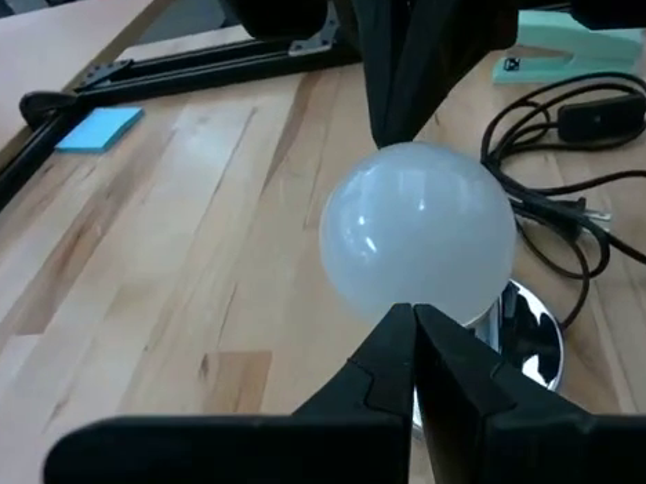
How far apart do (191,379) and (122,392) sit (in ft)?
0.148

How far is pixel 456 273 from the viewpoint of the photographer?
0.111 m

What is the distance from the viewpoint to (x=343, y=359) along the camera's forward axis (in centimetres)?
25.6

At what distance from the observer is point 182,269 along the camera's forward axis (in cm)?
34.5

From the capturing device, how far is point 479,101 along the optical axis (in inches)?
15.25

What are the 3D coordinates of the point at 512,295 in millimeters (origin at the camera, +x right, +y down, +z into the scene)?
(105, 30, 237)

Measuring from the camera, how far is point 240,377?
0.268 meters

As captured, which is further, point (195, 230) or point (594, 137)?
point (195, 230)

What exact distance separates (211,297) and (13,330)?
0.157 metres

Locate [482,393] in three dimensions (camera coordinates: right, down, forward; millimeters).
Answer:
(23, 22, 61)

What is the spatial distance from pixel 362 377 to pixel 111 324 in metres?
0.305

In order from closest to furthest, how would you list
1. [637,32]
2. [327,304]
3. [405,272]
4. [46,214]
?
[405,272] < [327,304] < [637,32] < [46,214]

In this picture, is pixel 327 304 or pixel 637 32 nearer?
pixel 327 304

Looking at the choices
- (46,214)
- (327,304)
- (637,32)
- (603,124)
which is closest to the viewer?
(327,304)

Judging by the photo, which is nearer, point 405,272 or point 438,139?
point 405,272

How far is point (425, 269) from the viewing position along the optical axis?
0.367ft

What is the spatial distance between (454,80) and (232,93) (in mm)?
407

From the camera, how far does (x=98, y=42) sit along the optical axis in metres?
0.763

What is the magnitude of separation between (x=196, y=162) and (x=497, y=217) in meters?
0.374

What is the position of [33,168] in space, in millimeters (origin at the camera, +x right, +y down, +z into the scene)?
(-310, -79, 518)

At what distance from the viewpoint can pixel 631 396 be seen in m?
0.196

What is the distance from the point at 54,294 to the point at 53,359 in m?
0.066

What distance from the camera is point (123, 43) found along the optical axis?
0.767 metres
